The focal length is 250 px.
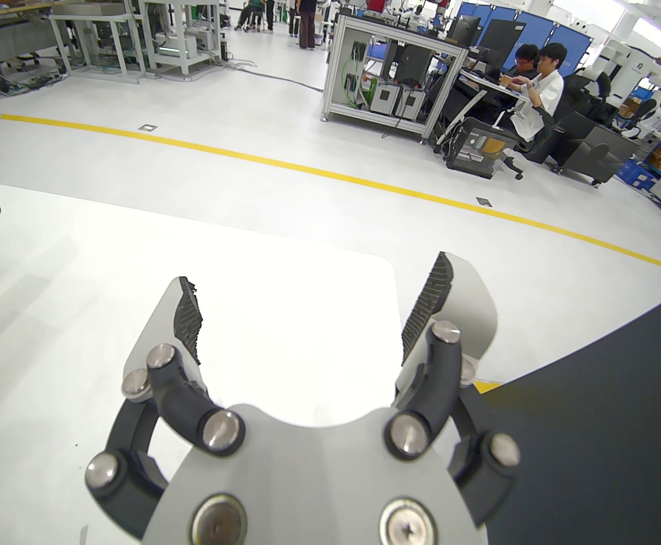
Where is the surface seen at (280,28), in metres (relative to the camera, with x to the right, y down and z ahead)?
(-1.062, -6.456, 6.314)

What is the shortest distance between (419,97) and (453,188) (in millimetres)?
1060

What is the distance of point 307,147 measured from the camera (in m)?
2.16

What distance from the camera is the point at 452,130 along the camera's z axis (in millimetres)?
2412

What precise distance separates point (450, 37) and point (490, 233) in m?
2.29

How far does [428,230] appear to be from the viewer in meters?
1.65

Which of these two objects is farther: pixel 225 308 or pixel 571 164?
pixel 571 164

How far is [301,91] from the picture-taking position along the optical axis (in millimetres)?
3179

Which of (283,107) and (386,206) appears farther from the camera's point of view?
(283,107)

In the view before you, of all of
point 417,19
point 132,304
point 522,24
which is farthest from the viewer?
point 417,19

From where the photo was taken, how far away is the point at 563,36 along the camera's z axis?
4.61 m

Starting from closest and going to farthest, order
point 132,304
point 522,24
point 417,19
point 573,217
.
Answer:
1. point 132,304
2. point 522,24
3. point 573,217
4. point 417,19

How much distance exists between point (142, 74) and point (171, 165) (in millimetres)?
2240

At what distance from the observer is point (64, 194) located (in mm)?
1419

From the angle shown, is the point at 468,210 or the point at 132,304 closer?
the point at 132,304

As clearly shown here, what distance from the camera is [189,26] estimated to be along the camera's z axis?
3005mm

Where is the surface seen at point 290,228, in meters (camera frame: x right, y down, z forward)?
(-0.178, -0.220, 1.462)

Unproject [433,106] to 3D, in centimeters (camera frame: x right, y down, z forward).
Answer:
(114.1, -161.1, 239.0)

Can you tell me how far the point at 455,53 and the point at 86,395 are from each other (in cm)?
315.8

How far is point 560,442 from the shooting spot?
0.53m

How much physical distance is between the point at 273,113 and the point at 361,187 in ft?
4.77

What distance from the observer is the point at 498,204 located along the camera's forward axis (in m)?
2.06

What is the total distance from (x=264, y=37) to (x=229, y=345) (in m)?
7.57
